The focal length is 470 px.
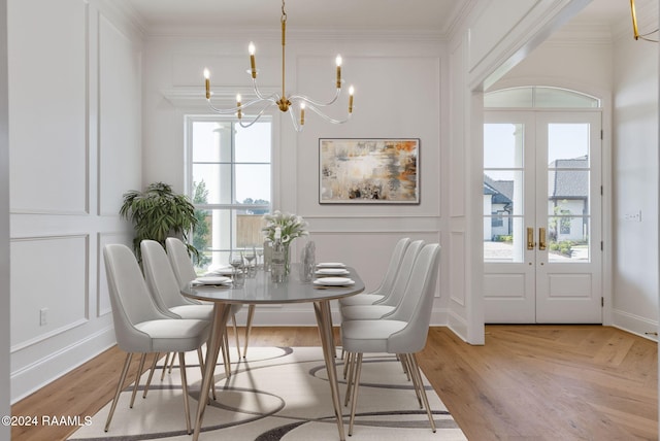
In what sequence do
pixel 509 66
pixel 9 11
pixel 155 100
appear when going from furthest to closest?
pixel 155 100 > pixel 509 66 > pixel 9 11

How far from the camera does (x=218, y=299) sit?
2197mm

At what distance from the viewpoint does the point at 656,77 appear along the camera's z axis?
171 inches

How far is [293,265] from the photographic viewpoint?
3.89m

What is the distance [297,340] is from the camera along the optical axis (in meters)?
4.38

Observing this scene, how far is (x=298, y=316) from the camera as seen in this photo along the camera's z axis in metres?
5.06

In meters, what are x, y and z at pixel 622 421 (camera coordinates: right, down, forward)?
(1.61, 1.11, 2.57)

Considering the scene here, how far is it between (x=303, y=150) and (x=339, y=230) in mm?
949

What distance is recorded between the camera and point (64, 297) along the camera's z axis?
136 inches

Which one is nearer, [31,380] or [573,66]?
[31,380]

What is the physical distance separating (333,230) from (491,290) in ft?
5.96

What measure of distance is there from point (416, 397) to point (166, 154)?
11.9ft

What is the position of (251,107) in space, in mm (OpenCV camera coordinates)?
(-850, -1217, 5016)

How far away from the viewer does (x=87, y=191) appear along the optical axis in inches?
149

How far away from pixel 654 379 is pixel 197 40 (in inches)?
202

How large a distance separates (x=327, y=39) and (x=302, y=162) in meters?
1.36

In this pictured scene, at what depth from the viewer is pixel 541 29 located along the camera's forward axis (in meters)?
2.92

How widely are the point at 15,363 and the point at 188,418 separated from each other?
130cm

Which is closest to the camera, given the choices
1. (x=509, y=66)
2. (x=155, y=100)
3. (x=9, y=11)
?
(x=9, y=11)

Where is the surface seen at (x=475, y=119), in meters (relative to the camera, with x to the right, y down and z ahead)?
(1.36, -0.95, 4.33)

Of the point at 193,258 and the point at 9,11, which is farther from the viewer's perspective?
the point at 193,258

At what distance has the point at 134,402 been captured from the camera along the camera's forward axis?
2.77m

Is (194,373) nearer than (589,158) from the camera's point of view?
Yes
